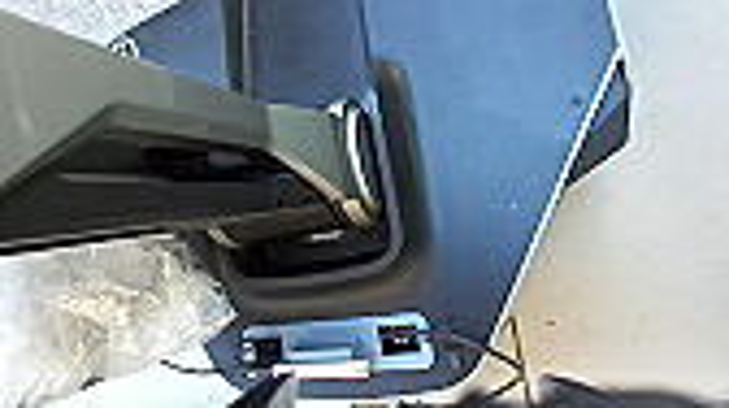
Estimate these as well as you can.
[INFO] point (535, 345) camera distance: 64 centimetres.
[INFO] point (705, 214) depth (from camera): 57 centimetres.
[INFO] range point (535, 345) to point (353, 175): 48 centimetres.
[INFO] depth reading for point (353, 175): 35 centimetres.
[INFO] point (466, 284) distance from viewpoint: 39 centimetres.
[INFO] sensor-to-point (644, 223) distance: 60 centimetres.
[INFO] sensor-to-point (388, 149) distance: 40 centimetres.
